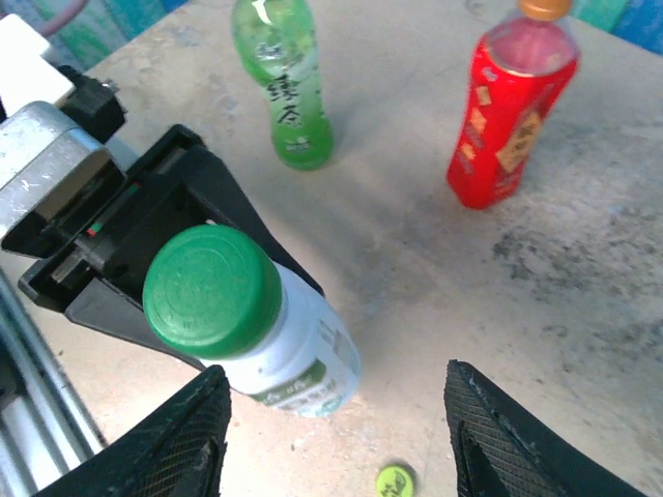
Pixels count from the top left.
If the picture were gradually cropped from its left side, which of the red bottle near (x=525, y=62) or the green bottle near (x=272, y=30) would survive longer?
The red bottle
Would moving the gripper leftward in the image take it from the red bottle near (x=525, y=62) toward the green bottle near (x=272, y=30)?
Yes
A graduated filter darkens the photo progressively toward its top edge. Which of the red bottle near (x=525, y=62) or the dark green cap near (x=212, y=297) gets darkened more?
The red bottle
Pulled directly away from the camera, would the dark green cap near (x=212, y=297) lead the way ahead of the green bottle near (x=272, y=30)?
No
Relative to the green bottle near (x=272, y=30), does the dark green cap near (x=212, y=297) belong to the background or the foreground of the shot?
The foreground
